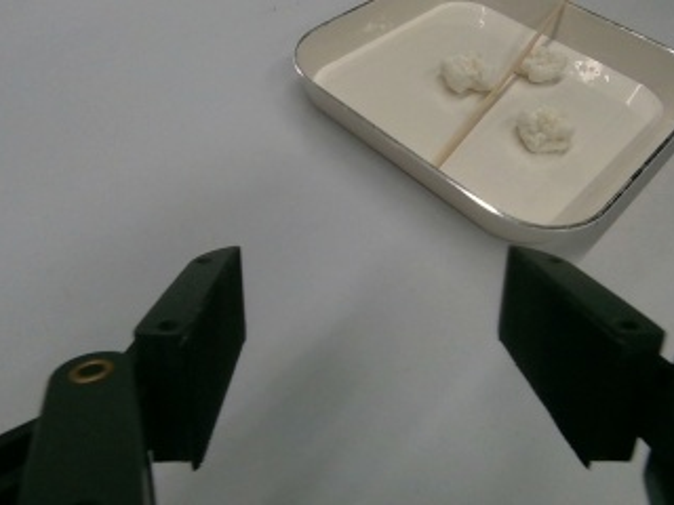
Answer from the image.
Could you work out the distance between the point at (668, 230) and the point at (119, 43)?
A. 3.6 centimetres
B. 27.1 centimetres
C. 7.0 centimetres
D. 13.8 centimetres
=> B
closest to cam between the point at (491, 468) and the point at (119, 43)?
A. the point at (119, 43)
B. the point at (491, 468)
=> B
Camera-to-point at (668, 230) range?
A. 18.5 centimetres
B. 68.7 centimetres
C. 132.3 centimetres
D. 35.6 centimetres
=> A
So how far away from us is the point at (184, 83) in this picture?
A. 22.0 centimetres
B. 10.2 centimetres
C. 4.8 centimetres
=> A
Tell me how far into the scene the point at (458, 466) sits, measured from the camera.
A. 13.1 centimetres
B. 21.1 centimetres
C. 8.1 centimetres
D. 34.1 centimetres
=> A
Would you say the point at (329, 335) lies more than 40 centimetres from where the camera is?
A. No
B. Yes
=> A
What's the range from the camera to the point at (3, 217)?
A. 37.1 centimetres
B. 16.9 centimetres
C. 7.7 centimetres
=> B
